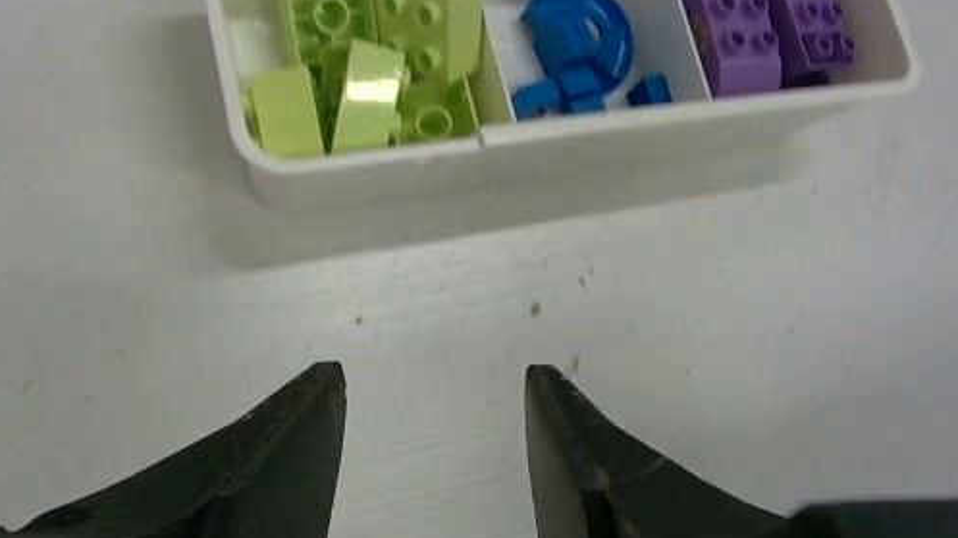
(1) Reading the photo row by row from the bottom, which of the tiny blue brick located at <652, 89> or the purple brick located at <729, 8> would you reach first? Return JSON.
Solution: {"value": "the tiny blue brick"}
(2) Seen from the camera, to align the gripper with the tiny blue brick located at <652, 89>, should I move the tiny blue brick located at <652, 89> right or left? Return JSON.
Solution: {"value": "left"}
